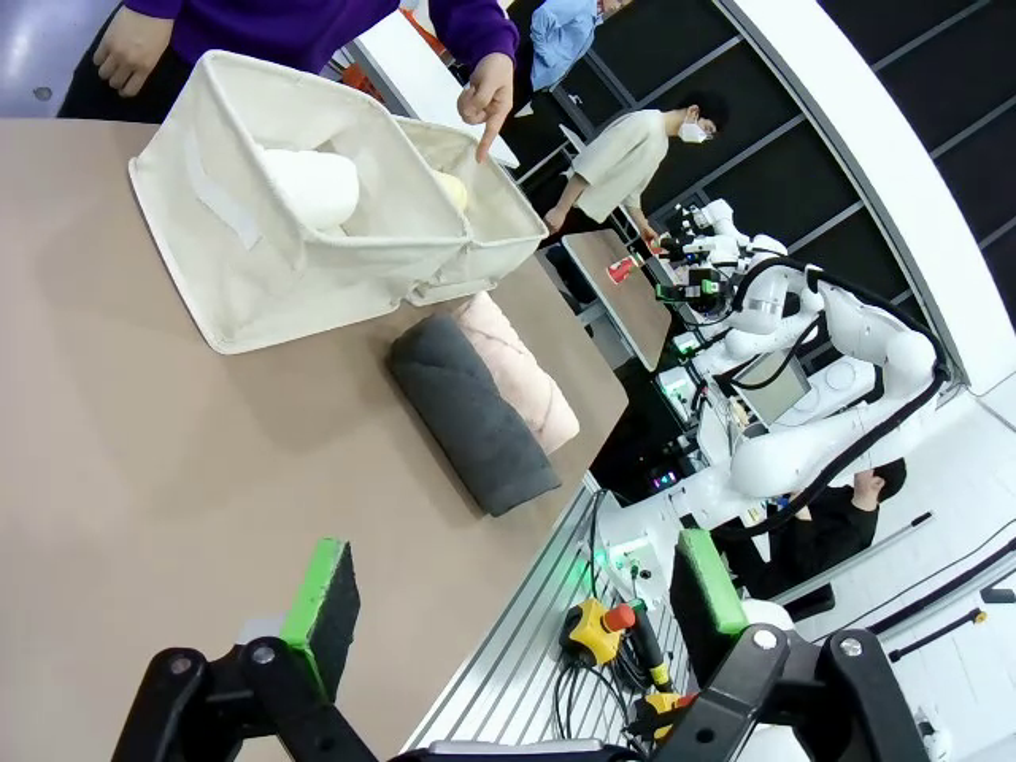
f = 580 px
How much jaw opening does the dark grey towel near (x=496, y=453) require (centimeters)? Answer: Maybe 7.5 cm.
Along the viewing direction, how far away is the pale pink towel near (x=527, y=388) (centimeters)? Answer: I'd say 69.1 cm.
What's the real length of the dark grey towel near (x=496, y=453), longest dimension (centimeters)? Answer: close to 20.3 cm
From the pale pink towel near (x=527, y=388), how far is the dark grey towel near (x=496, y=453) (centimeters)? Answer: Roughly 15.7 cm in a straight line.
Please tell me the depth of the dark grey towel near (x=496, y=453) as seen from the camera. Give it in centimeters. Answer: It's roughly 55.2 cm from the lens.
